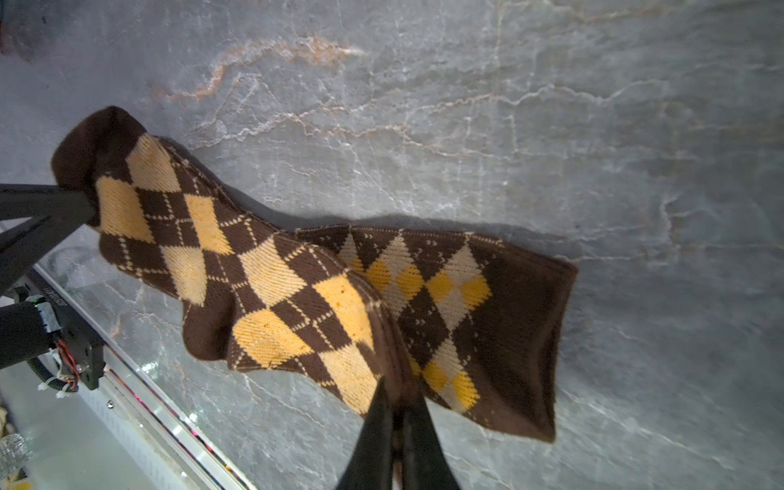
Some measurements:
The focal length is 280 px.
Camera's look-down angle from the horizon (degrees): 63
